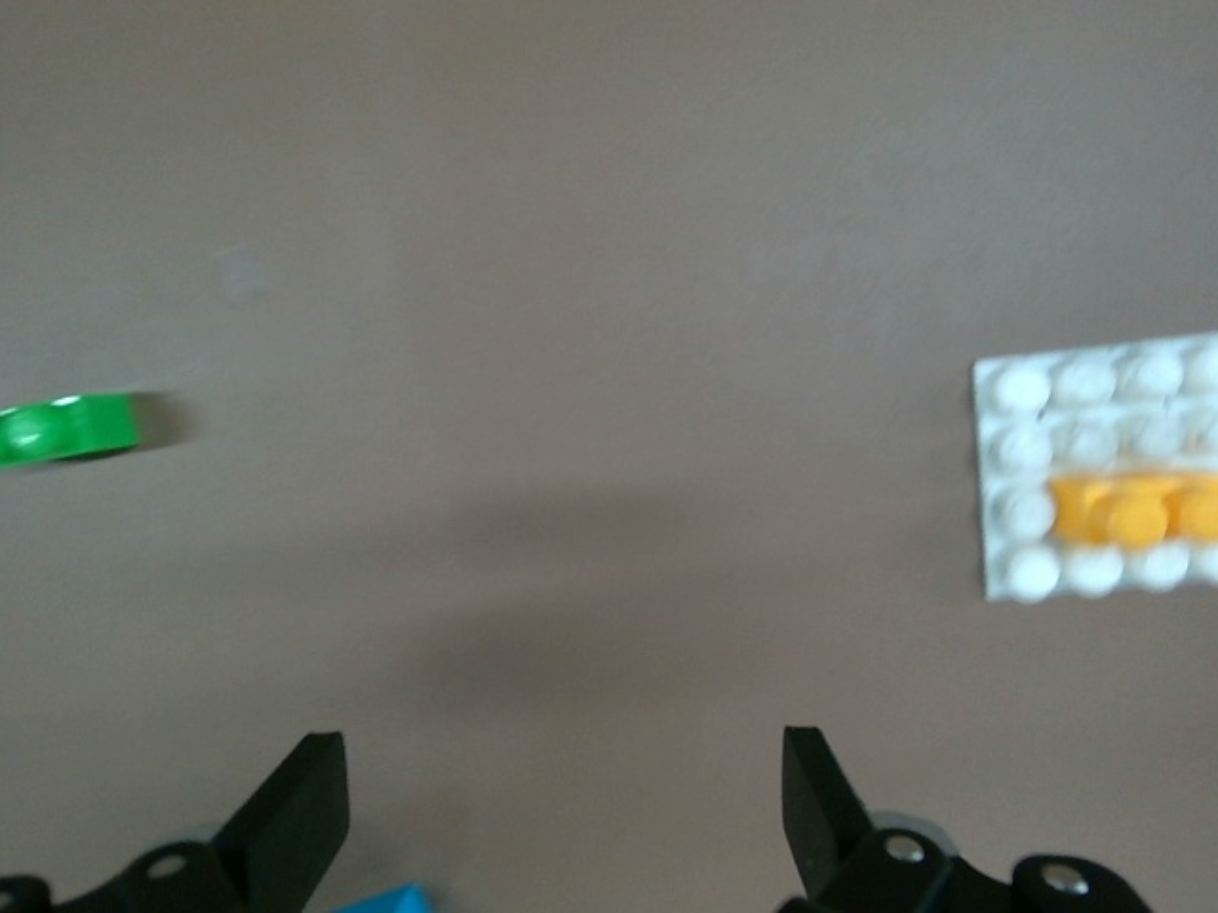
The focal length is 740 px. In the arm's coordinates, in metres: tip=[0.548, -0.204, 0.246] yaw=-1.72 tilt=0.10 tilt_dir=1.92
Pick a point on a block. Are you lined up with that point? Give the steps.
Block: at (1121, 512)
Where the gripper would land: (638, 513)
Offset right in the picture ≈ 0.236 m
Offset up in the picture ≈ 0.007 m
Picture right, in the arm's axes = (cos(yaw), sin(yaw)) = (cos(-1.72), sin(-1.72)) = (-0.149, -0.989)
Picture up, in the arm's axes = (-sin(yaw), cos(yaw)) = (0.989, -0.149)
Move = offset right * picture right + offset up * picture up = 0.236 * (-0.149, -0.989) + 0.007 * (0.989, -0.149) = (-0.028, -0.234) m
Goal = tip + move = (0.548, -0.204) + (-0.028, -0.234) = (0.520, -0.438) m
Distance to move = sqrt((-0.028)^2 + (-0.234)^2) = 0.236 m
Lined up (within 0.02 m)? 0.236 >= 0.02, so no
